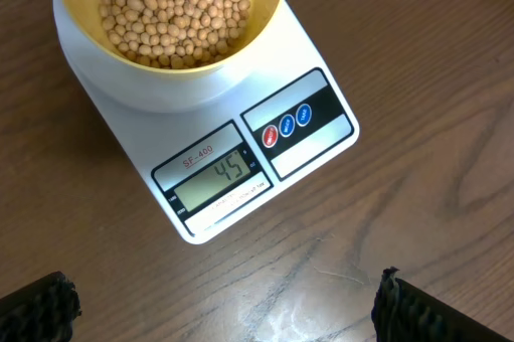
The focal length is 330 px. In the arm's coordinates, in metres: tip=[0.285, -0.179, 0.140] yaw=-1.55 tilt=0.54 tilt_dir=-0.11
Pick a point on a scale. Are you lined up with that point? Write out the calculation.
Scale: at (307, 120)
Spot straight below the gripper: (210, 241)
Gap right in the image ≈ 0.067 m
Gap up in the image ≈ 0.088 m
Image right, in the arm's axes = (cos(yaw), sin(yaw)) = (cos(-1.55), sin(-1.55)) = (0.021, -1.000)
Image up, in the arm's axes = (-sin(yaw), cos(yaw)) = (1.000, 0.021)
Move = gap right × image right + gap up × image up = 0.067 × (0.021, -1.000) + 0.088 × (1.000, 0.021) = (0.089, -0.065) m
Target = tip + move = (0.285, -0.179) + (0.089, -0.065) = (0.374, -0.244) m
Distance to move = √(0.089² + (-0.065)²) = 0.110 m
Lined up (within 0.02 m)? 0.110 ≥ 0.02, so no
